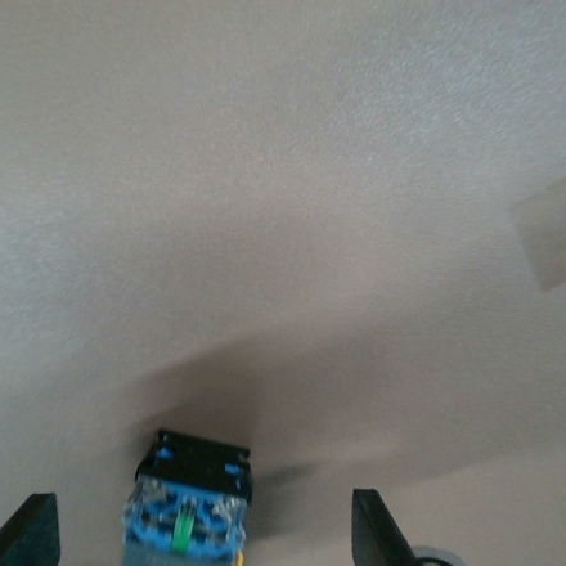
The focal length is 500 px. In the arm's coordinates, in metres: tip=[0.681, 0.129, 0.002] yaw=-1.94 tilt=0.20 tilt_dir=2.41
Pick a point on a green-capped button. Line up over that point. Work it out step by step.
Green-capped button: at (185, 530)
Where the gripper would land: (208, 502)
Offset right in the picture ≈ -0.004 m
Offset up in the picture ≈ 0.003 m
Picture right, in the arm's axes = (cos(yaw), sin(yaw)) = (cos(-1.94), sin(-1.94)) = (-0.361, -0.933)
Picture up, in the arm's axes = (-sin(yaw), cos(yaw)) = (0.933, -0.361)
Move = offset right × picture right + offset up × picture up = -0.004 × (-0.361, -0.933) + 0.003 × (0.933, -0.361) = (0.004, 0.003) m
Target = tip + move = (0.681, 0.129) + (0.004, 0.003) = (0.685, 0.132) m
Distance to move = √(0.004² + 0.003²) = 0.005 m
Lined up before the move (within 0.02 m)? 0.005 < 0.02, so yes
